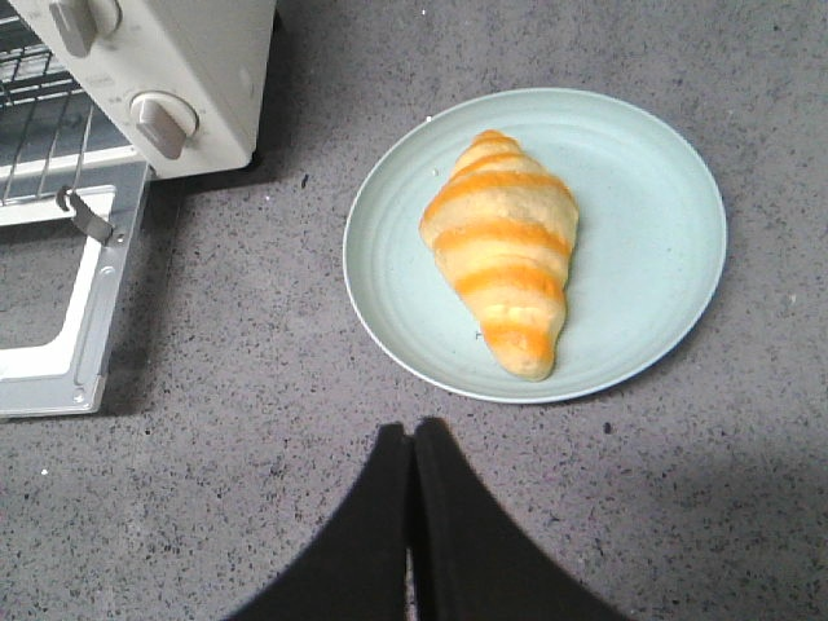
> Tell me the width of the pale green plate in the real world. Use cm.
19.8cm
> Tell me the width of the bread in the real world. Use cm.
7.5cm
